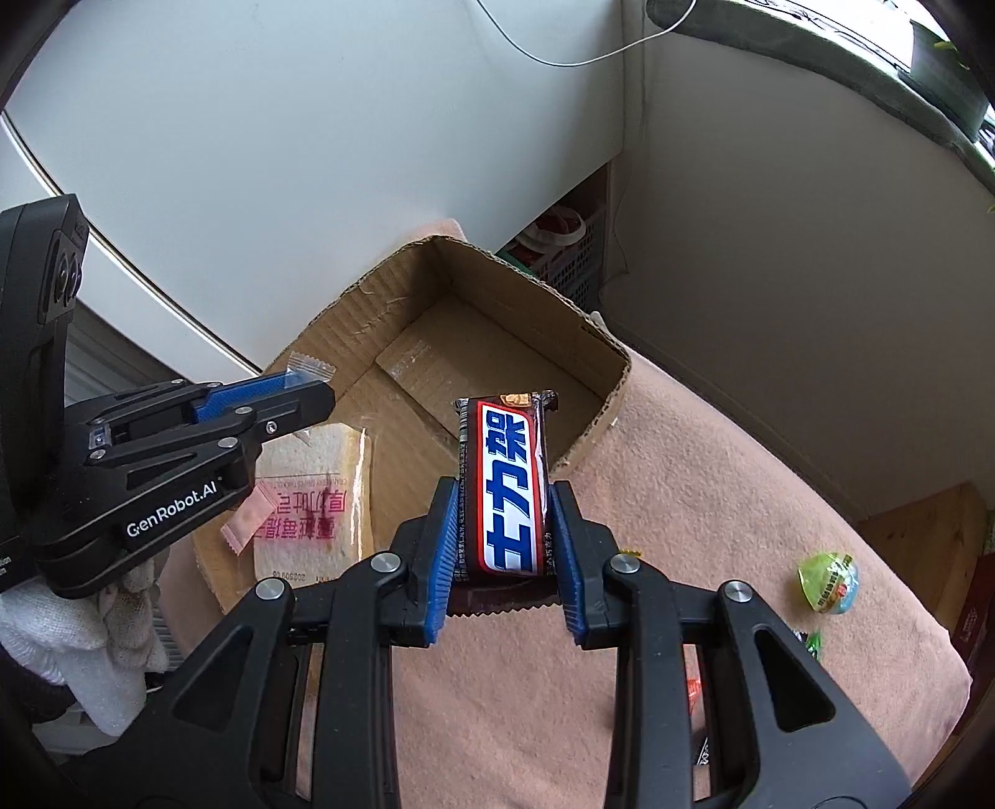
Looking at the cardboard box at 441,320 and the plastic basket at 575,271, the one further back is the plastic basket.
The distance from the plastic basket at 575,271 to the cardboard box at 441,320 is 0.550 meters.
